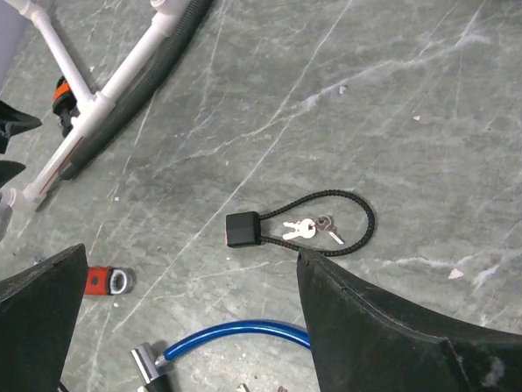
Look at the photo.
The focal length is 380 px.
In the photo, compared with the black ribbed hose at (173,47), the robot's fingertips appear lower.
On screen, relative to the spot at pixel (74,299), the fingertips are higher.
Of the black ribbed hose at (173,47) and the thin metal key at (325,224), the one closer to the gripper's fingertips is the thin metal key.
